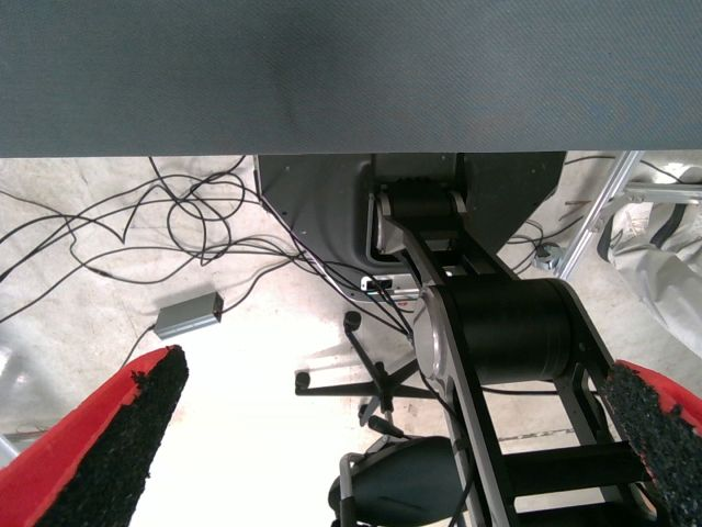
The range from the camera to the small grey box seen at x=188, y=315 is 52.4 inches.
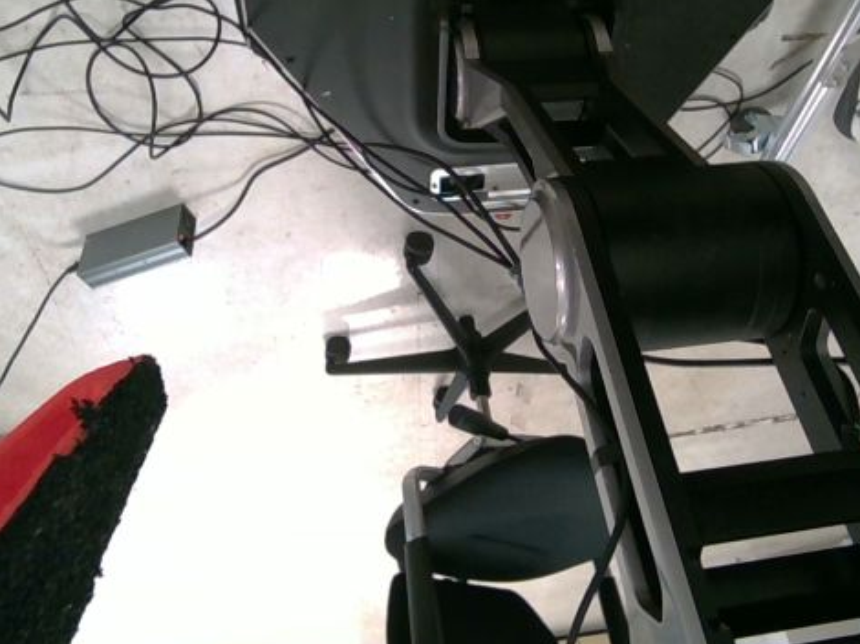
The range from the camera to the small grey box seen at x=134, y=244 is 50.9 inches.
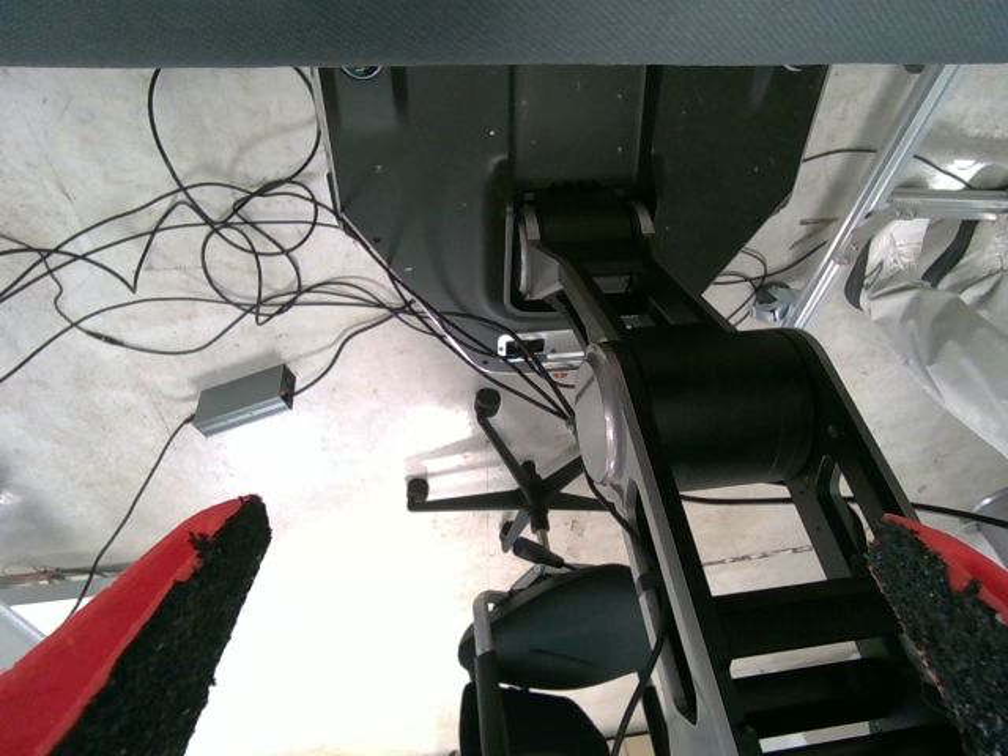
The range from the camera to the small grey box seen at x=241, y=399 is 50.9 inches.
